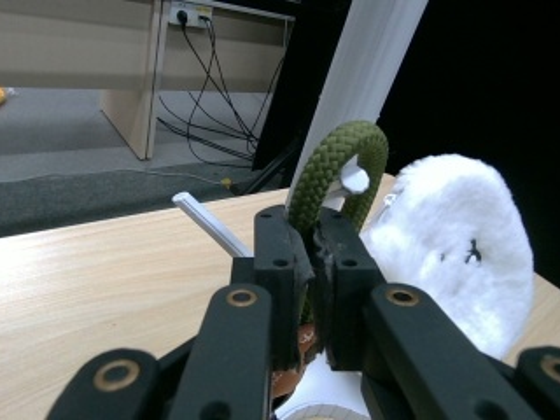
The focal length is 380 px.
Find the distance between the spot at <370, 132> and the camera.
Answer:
0.099 meters
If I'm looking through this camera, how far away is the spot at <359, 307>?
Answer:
0.081 meters
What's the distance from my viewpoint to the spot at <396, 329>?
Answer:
0.063 meters
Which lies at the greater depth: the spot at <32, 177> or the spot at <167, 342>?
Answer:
the spot at <32, 177>
